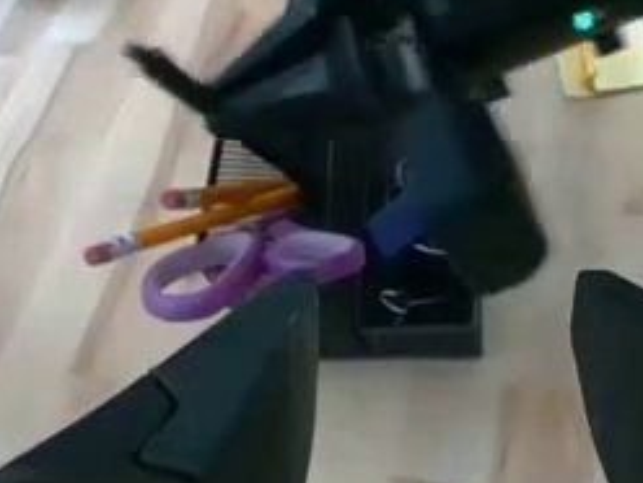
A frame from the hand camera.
[request] What's the depth to the surface at <107, 16>, in centimeters? Answer in a sentence.
[reply] Its depth is about 58.0 cm.
[request] What's the depth to the surface at <377, 203>, in centimeters? Answer in a sentence.
[reply] Its depth is about 41.4 cm.
[request] What's the depth to the surface at <105, 193>, in centimeters? Answer in a sentence.
[reply] Its depth is about 49.4 cm.
[request] What's the depth to the surface at <382, 307>, in centimeters? Answer in a sentence.
[reply] Its depth is about 39.1 cm.
[request] What's the depth to the surface at <16, 24>, in centimeters? Answer in a sentence.
[reply] Its depth is about 59.5 cm.
[request] What's the depth to the surface at <618, 157>, in centimeters? Answer in a sentence.
[reply] Its depth is about 42.4 cm.
[request] Depth estimate for the surface at <11, 125>, please. Use centimeters. Answer in a sentence.
[reply] It's about 54.3 cm away.
[request] I'd like to know the distance between the surface at <377, 203> and the surface at <382, 307>. Use centimeters. Tell me briefly.
[reply] About 5.4 cm, straight-line.
